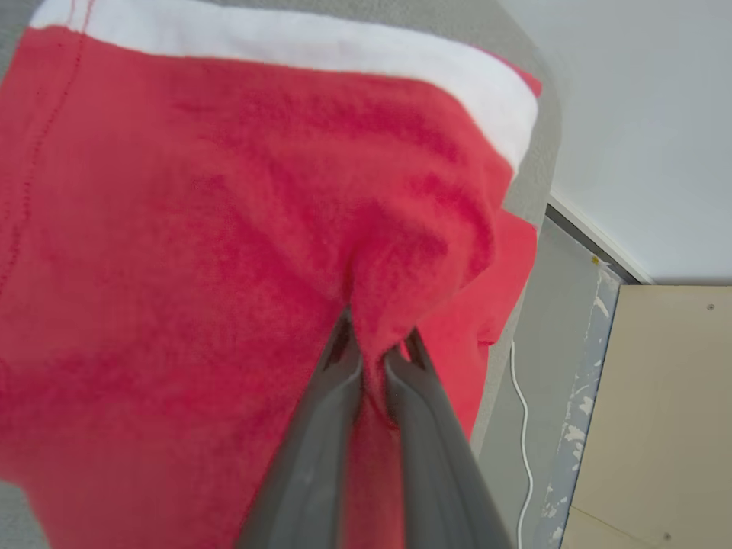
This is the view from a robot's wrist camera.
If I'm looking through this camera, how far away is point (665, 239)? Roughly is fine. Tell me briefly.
From the viewpoint of this photo, point (665, 239) is 66cm away.
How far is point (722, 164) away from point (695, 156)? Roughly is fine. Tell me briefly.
The vector from point (722, 164) to point (695, 156) has a length of 4cm.
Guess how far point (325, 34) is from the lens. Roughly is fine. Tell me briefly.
Point (325, 34) is at a depth of 20cm.
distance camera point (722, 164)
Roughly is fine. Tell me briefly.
The estimated depth of point (722, 164) from the camera is 48cm.
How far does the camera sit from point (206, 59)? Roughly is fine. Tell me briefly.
Seen from the camera, point (206, 59) lies at a depth of 18cm.
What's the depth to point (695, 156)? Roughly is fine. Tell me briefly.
The z-distance from the camera to point (695, 156) is 49cm.
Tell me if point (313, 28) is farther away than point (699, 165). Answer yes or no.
no
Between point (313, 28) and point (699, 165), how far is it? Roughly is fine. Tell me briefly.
From point (699, 165) to point (313, 28) it is 58cm.
